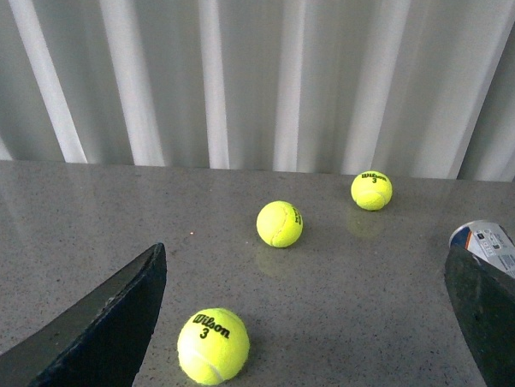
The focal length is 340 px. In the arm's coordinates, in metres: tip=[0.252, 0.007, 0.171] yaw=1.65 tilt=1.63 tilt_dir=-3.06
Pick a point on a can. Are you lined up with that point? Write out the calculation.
Can: at (486, 239)
Going straight down, the gripper lands: below the picture
Error right in the picture ~ 0.243 m
Error up in the picture ~ 0.241 m
Picture right, in the arm's axes = (cos(yaw), sin(yaw)) = (cos(1.65), sin(1.65)) = (-0.079, 0.997)
Picture up, in the arm's axes = (-sin(yaw), cos(yaw)) = (-0.997, -0.079)
Move = error right * picture right + error up * picture up = 0.243 * (-0.079, 0.997) + 0.241 * (-0.997, -0.079) = (-0.259, 0.223) m
Target = tip + move = (0.252, 0.007) + (-0.259, 0.223) = (-0.007, 0.230) m
Distance to move = sqrt((-0.259)**2 + 0.223**2) = 0.342 m
Lined up (within 0.02 m)? 0.342 >= 0.02, so no
